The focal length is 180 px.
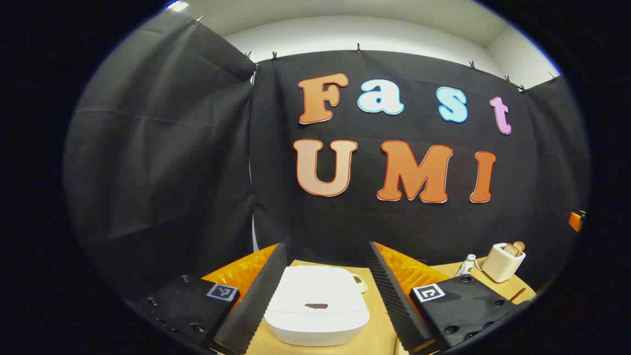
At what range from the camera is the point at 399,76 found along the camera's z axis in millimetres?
713

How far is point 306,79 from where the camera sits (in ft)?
2.839

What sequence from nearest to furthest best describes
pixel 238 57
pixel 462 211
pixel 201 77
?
1. pixel 201 77
2. pixel 462 211
3. pixel 238 57

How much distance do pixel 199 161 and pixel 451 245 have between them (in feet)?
4.204

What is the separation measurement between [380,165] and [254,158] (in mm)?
686

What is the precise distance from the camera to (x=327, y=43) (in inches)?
33.54

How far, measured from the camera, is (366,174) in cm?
77.9

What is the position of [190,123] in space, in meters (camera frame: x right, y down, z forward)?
(-0.516, -0.242, 0.560)

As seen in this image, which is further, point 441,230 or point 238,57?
point 238,57

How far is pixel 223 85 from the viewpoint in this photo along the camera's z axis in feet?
2.359

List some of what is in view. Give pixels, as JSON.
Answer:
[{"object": "cream boxy toaster", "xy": [502, 261]}, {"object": "green cap", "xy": [467, 264]}, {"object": "rounded plastic rice cooker", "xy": [316, 305]}, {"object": "pale wooden table", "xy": [381, 338]}]

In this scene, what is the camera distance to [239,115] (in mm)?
874

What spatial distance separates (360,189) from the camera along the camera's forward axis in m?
0.792

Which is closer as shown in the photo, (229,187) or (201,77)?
(201,77)

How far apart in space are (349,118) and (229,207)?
78.5cm

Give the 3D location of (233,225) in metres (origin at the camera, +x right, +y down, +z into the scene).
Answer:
(-0.441, 0.291, 0.841)

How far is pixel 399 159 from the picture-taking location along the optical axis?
2.380ft

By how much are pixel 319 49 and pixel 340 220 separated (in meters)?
1.194
